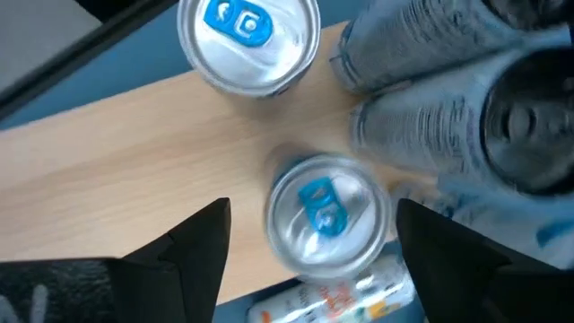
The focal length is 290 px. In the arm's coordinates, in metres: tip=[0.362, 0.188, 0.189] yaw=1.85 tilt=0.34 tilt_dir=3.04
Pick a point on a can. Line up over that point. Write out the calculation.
Can: pixel (249, 39)
Spot straight below the gripper: (314, 207)
Error right in the image ≈ -0.026 m
Error up in the image ≈ 0.062 m
Image right, in the arm's axes = (cos(yaw), sin(yaw)) = (cos(1.85), sin(1.85)) = (-0.276, 0.961)
Image up, in the arm's axes = (-sin(yaw), cos(yaw)) = (-0.961, -0.276)
Move = error right × image right + error up × image up = -0.026 × (-0.276, 0.961) + 0.062 × (-0.961, -0.276) = (-0.052, -0.042) m
Target = tip + move = (0.362, 0.188) + (-0.052, -0.042) = (0.310, 0.146) m
Length of the move = √((-0.052)² + (-0.042)²) = 0.067 m
Lined up to begin with (within 0.02 m)? 0.067 ≥ 0.02, so no
